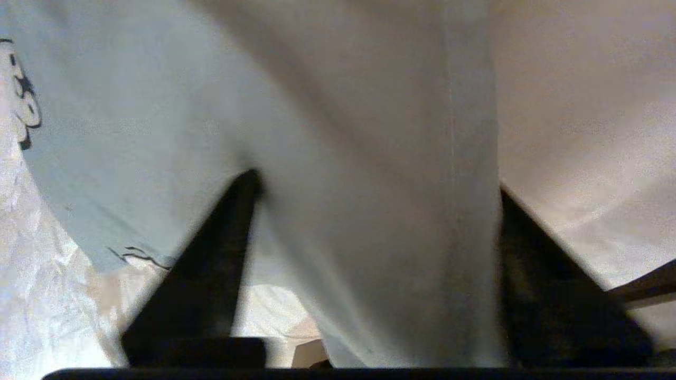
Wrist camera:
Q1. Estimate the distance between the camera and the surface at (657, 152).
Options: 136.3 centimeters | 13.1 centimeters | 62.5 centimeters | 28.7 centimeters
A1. 13.1 centimeters

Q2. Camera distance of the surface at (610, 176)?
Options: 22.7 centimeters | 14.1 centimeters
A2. 14.1 centimeters

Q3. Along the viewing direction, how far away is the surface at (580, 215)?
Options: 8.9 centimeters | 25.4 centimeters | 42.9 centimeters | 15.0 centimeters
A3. 15.0 centimeters

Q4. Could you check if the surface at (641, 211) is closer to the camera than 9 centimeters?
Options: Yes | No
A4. No

